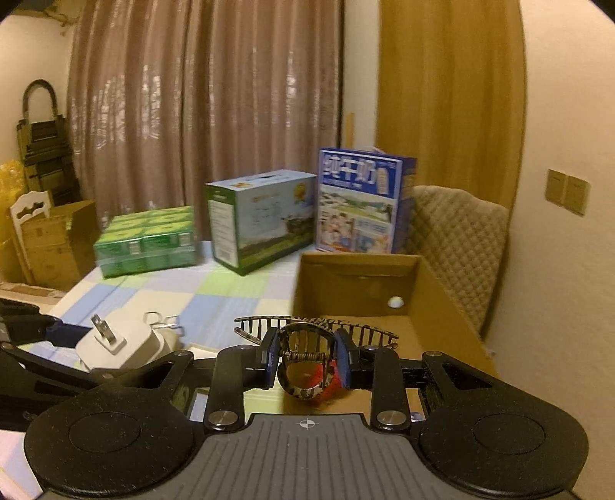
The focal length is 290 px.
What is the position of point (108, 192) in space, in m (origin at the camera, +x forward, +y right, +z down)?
(1.559, -1.348, -0.496)

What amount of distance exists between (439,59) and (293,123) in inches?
37.08

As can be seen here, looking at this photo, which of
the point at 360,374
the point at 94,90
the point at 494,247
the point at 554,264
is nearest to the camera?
the point at 360,374

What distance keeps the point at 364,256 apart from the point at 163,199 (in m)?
1.576

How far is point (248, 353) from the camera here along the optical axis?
0.095 metres

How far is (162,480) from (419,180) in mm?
834

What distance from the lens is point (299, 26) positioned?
114.6cm

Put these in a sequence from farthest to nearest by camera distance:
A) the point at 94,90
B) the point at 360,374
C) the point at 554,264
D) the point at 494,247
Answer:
1. the point at 94,90
2. the point at 494,247
3. the point at 554,264
4. the point at 360,374

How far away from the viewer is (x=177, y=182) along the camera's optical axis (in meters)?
1.558

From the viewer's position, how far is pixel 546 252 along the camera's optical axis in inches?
24.15

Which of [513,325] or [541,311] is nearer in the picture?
[541,311]

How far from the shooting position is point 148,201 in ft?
5.290

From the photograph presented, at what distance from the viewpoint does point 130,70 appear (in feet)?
3.975

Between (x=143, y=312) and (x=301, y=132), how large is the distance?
1.271m

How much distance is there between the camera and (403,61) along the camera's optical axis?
0.592 metres

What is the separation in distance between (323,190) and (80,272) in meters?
1.178

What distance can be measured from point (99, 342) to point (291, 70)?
154.2cm

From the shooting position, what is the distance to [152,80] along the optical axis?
4.148 feet

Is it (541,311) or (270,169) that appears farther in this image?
(270,169)

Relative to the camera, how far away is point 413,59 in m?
0.586

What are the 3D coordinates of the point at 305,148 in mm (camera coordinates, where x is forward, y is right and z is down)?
(1496, -14, -649)

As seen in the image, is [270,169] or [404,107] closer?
[404,107]

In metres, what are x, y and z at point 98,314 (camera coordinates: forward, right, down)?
(0.492, -0.447, 0.103)
